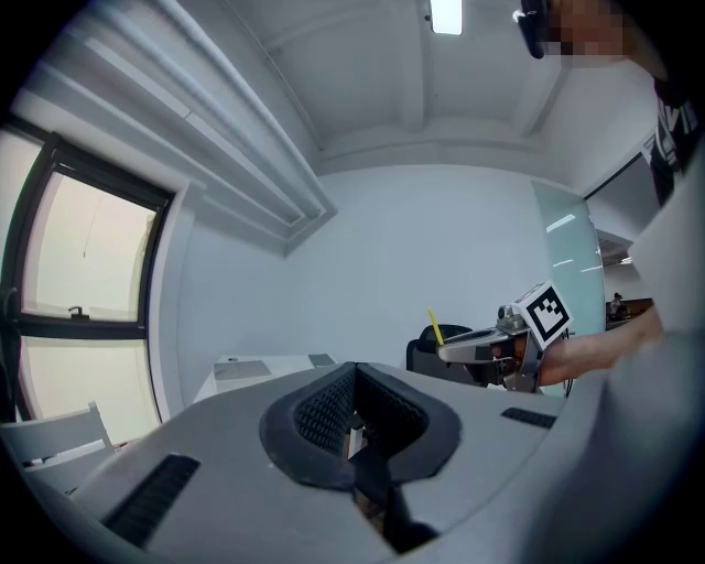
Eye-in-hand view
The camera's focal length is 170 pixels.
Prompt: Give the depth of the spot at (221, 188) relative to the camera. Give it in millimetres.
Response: Around 878 mm.

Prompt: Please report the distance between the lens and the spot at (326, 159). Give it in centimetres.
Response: Around 178.0 cm.

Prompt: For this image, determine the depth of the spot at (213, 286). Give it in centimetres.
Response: Around 89.2 cm.

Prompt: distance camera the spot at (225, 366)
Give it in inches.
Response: Around 24.2 in.

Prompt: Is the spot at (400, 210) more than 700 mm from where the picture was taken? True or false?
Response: True.

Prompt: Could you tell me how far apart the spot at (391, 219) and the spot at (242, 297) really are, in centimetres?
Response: Around 133.3 cm.

